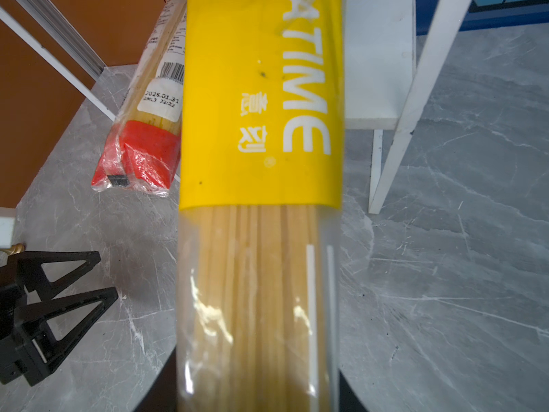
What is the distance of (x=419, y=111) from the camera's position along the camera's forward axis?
159 mm

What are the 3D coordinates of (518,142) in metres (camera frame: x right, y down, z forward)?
(0.302, -0.074, 0.311)

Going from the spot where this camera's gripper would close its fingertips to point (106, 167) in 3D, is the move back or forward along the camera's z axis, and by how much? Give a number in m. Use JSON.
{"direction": "forward", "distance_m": 0.088}

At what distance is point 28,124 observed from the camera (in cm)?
53.0

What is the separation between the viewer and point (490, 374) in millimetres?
235

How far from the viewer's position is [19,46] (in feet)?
1.624

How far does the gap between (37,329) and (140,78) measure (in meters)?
0.233

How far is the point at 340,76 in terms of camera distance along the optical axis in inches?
3.73

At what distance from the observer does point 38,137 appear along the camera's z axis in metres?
0.550

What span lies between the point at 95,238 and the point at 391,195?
497 mm

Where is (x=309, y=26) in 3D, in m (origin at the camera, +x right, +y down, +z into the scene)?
(0.014, -0.068, 0.093)

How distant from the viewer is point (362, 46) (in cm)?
20.7

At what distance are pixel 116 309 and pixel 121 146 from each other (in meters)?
0.278

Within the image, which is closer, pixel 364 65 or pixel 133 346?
pixel 364 65

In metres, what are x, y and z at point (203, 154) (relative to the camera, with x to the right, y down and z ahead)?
(-0.025, -0.017, 0.078)

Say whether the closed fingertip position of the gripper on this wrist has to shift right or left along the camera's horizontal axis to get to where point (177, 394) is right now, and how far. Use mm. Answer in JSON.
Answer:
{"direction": "left", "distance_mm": 19}

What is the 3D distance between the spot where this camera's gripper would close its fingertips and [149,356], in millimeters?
298

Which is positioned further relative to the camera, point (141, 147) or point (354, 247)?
point (354, 247)

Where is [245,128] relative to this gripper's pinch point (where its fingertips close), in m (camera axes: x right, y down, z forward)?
(-0.003, -0.074, -0.017)

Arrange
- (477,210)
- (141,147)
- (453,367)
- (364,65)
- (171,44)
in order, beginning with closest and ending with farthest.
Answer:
(141,147) → (364,65) → (171,44) → (453,367) → (477,210)

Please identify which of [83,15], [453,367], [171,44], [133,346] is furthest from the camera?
[83,15]

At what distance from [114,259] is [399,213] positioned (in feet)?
1.458

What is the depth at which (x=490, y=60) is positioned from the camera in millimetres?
366

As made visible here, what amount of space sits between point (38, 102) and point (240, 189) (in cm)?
80.4

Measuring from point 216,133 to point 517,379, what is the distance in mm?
330

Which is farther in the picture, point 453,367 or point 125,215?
point 125,215

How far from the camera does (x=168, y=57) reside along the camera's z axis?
8.31 inches
